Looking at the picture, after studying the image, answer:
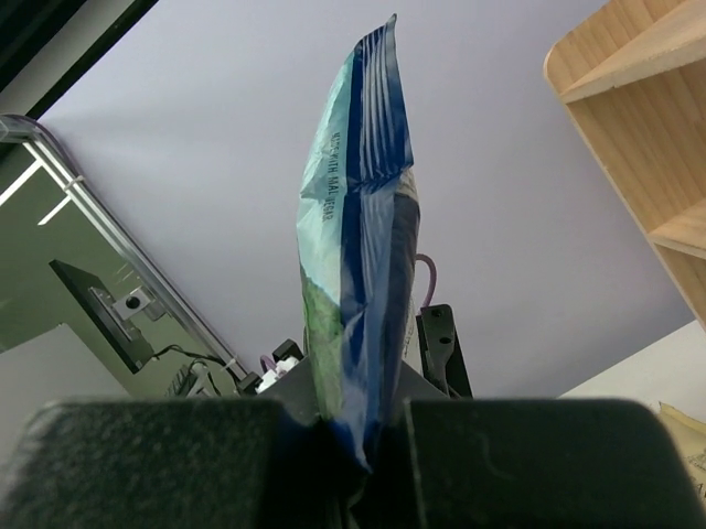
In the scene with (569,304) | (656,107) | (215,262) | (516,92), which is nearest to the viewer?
(656,107)

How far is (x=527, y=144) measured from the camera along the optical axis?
674mm

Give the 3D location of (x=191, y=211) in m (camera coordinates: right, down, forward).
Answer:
(-0.295, -0.104, 0.766)

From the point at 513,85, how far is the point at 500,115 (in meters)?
0.046

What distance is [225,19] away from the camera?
68.1cm

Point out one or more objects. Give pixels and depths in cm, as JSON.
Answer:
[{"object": "bag", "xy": [359, 243], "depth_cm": 7.5}]

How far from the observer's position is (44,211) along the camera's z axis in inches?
93.34

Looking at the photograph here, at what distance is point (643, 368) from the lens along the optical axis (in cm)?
66.0

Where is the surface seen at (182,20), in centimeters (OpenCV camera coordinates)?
(-28.2, -40.2, 68.8)

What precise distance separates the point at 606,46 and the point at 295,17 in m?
0.445

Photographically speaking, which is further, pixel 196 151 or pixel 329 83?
pixel 196 151

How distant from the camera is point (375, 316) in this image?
7.2 centimetres

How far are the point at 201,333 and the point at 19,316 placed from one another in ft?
8.087

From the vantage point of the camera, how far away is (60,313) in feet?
8.258

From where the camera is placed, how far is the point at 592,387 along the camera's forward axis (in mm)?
696

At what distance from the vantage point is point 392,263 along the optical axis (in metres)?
0.075

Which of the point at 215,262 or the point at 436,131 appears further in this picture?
the point at 215,262

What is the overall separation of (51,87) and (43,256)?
0.923 metres
